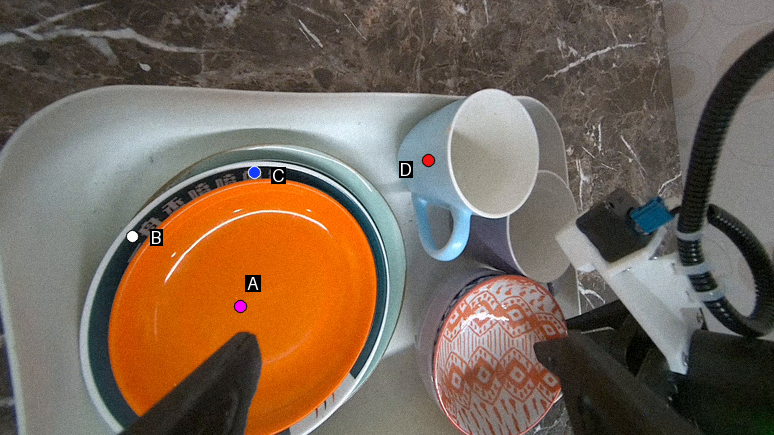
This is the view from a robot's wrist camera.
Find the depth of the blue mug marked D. ~218 millimeters.
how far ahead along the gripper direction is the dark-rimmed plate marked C ~124 millimeters.
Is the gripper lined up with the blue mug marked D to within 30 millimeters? Yes.
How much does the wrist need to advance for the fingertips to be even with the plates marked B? ~81 millimeters.
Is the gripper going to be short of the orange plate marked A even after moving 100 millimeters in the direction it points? No.
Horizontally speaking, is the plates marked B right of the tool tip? No.
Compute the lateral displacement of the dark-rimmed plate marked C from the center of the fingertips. Left by 100 millimeters.
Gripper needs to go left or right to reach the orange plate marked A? Left.
